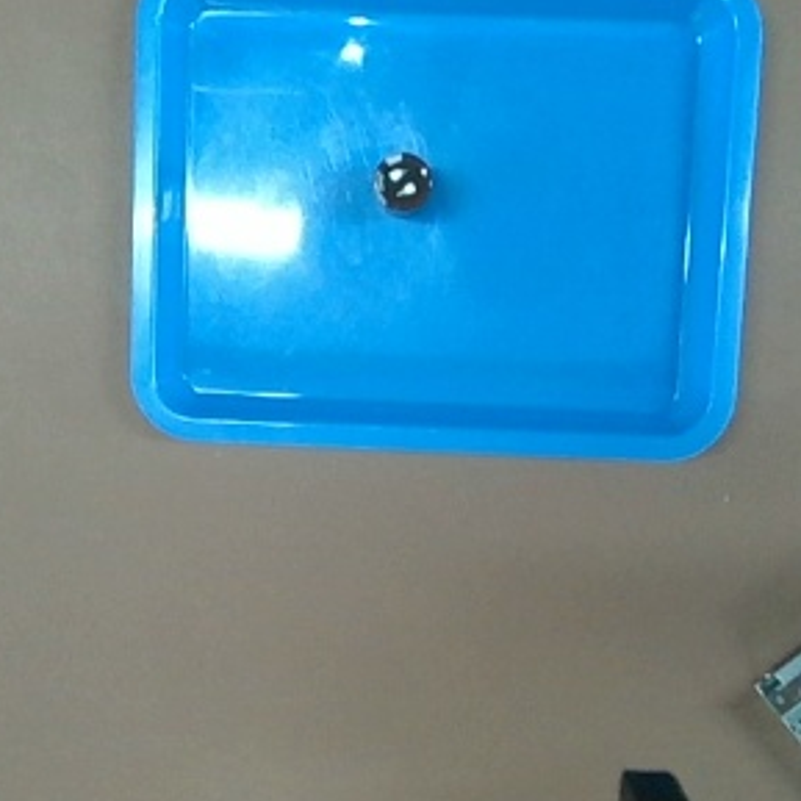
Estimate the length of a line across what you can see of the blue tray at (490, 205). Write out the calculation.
Actual span ≈ 33.7 cm
Edges: (130, 196), (748, 213)
Span in the image = √((748 - 130)² + (213 - 196)²) = 618 px
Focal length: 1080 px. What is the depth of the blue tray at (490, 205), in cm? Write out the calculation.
Depth = focal length × actual span / span in the image = 1080 × 33.7 / 618 = 58.9 cm
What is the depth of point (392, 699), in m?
0.647
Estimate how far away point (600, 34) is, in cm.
59.7
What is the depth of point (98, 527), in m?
0.640
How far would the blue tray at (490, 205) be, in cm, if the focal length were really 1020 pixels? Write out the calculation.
Depth = focal length × actual span / span in the image = 1020 × 33.7 / 618 = 55.6 cm
